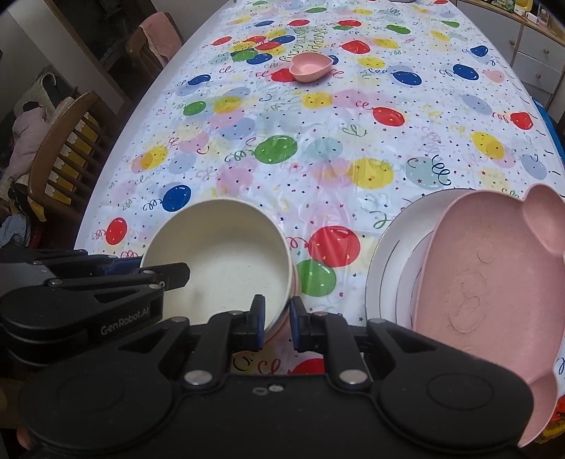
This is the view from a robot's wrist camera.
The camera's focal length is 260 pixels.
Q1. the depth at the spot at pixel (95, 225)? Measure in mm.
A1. 341 mm

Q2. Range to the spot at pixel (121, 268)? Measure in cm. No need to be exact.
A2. 16 cm

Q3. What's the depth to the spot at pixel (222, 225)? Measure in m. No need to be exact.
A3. 0.18 m

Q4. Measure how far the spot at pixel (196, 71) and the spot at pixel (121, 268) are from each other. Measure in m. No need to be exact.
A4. 0.46 m

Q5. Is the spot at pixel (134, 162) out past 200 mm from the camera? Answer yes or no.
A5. yes

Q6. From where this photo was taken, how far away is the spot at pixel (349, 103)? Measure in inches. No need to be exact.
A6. 12 in

